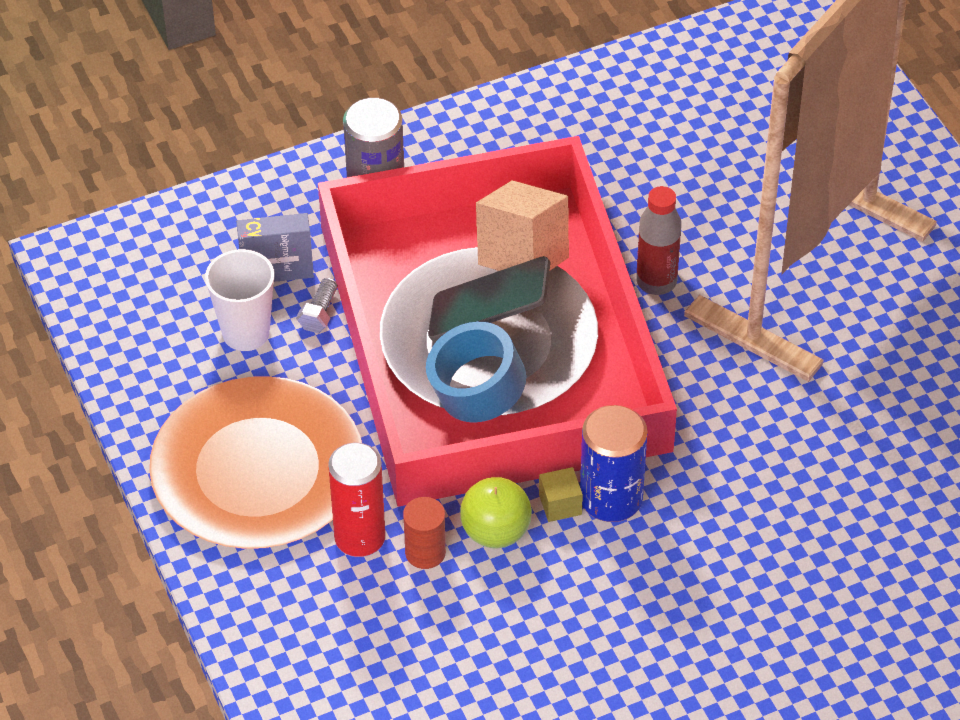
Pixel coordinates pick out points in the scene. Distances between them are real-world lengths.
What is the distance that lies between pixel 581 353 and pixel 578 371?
0.091ft

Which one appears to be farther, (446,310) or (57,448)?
(57,448)

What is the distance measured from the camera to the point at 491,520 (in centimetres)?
284.3

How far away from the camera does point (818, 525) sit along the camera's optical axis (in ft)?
9.54

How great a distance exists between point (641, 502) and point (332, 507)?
32.6cm

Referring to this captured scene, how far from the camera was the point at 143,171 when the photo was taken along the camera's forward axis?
4210 mm

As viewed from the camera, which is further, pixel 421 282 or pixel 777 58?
pixel 777 58

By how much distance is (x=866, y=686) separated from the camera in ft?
9.14

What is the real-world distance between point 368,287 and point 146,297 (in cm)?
24.7

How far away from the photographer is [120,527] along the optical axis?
3802 mm

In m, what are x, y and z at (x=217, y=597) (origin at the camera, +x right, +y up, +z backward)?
(-0.268, -0.243, -2.856)

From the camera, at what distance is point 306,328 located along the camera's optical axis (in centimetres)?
306.9

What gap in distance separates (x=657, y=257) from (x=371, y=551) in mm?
468

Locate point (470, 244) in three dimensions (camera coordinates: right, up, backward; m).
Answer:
(-0.011, 0.130, -3.147)

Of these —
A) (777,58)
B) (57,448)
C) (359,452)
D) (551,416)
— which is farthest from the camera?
(57,448)

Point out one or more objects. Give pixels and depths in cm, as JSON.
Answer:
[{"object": "bolt", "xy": [318, 307], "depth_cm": 305.4}, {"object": "bottle", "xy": [659, 243], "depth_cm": 303.5}]

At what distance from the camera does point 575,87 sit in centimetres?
330.3

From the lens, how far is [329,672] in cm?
279.9
